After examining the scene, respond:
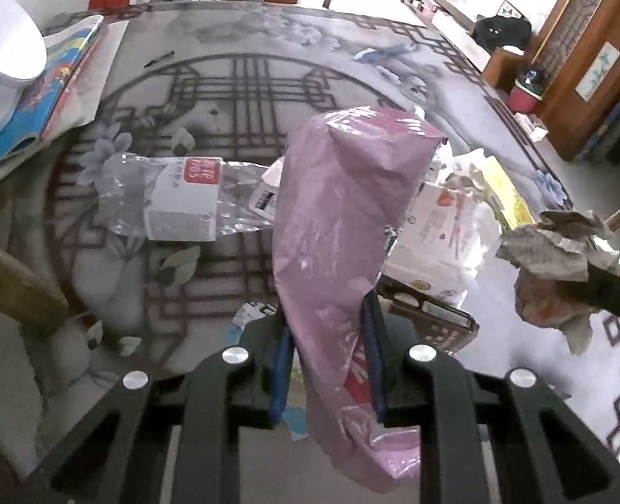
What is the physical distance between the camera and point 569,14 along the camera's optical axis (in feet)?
4.258

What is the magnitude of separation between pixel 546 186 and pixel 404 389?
17.75 inches

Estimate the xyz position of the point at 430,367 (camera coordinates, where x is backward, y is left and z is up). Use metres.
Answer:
(-0.074, -0.028, -0.029)

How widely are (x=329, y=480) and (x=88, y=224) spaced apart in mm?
261

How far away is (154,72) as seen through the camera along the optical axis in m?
0.340

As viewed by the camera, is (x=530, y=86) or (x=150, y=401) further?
(x=530, y=86)

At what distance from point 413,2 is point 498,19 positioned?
4.052 ft

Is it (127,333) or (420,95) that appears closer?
(127,333)

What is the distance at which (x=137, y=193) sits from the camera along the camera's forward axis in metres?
0.194

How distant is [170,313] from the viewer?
218 millimetres

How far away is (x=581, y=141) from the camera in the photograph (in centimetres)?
164.3

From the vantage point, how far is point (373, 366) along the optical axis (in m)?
0.083

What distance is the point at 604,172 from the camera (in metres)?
1.905

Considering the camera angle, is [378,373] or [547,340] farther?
[547,340]

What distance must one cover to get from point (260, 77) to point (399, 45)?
29.9 centimetres

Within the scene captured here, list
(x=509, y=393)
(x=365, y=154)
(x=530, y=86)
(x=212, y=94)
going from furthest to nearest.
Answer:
(x=530, y=86) → (x=212, y=94) → (x=365, y=154) → (x=509, y=393)

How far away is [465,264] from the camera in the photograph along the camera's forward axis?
201 mm

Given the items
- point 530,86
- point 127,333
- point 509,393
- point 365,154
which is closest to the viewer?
point 509,393

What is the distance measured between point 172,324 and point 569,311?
233 mm

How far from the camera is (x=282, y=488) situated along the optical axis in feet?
0.571

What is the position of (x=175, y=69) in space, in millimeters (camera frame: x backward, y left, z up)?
(-349, 174, 222)

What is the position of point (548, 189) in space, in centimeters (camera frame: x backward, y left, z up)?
(-37.5, -33.2, 7.7)
